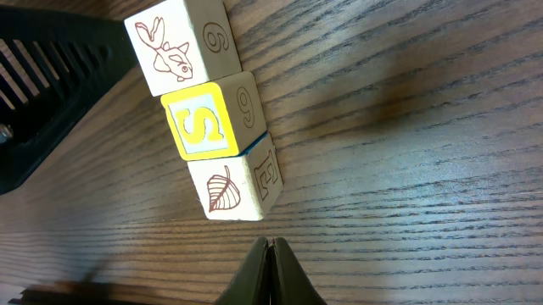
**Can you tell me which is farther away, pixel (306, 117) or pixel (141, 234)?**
Pixel (141, 234).

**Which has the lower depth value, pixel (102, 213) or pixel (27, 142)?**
Pixel (27, 142).

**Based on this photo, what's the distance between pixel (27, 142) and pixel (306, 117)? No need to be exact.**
4 in.

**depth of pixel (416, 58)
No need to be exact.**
4 in.

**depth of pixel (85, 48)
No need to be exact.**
4 in.

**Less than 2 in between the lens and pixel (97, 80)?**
No.

